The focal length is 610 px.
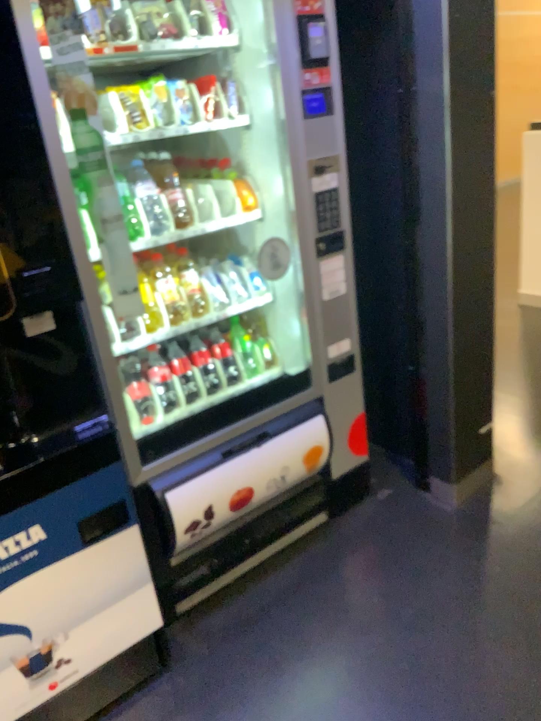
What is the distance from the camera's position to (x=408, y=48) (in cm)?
174

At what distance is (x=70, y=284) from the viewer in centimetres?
130

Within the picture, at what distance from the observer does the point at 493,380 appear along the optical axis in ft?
9.91

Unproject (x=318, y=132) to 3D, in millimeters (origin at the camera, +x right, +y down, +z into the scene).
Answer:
(144, -646, 1777)

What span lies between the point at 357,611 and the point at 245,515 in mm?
434

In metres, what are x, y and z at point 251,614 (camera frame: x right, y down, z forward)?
(-0.06, 0.79, 1.83)

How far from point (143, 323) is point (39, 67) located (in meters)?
0.78

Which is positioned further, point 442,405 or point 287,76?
point 442,405

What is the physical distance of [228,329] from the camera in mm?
2172

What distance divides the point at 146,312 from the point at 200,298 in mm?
169

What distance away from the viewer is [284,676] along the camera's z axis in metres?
1.61

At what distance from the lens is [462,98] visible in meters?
1.79

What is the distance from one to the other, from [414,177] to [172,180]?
2.41 feet

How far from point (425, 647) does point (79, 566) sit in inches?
37.1

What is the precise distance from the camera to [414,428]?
2.28 metres

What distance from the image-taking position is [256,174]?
6.08 feet

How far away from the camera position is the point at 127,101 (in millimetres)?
1625

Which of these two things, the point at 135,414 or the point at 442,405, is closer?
the point at 135,414

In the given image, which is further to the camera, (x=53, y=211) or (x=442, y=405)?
(x=442, y=405)

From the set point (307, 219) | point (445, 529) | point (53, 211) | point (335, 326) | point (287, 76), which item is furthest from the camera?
point (445, 529)

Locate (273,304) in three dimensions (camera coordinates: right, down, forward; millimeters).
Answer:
(14, -161, 2014)

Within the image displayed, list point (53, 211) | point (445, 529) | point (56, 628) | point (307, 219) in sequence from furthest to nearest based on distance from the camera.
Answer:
point (445, 529), point (307, 219), point (56, 628), point (53, 211)

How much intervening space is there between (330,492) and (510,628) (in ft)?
2.42
